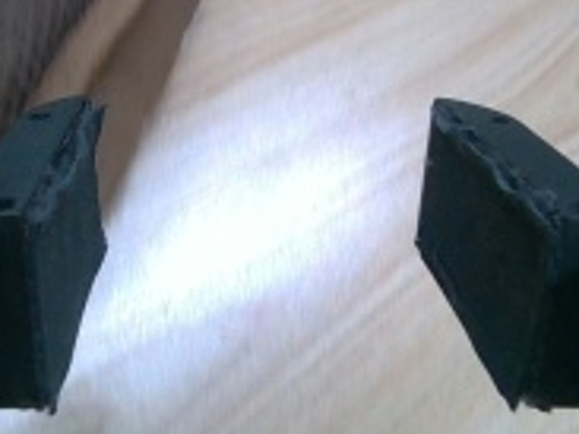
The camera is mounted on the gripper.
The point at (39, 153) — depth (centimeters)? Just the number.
8.4
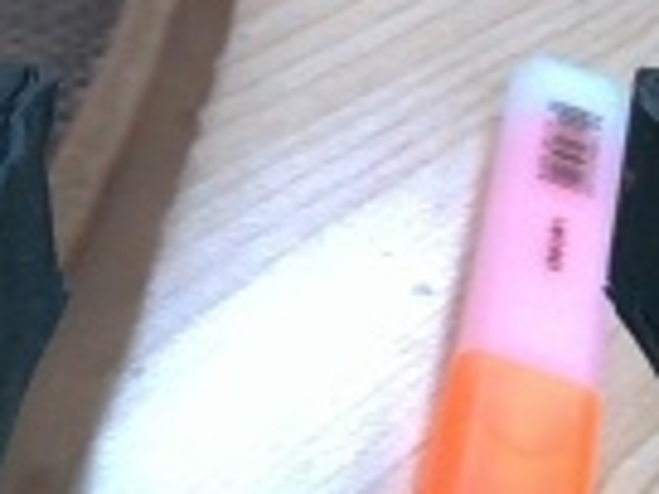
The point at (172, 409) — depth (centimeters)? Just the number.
17.6
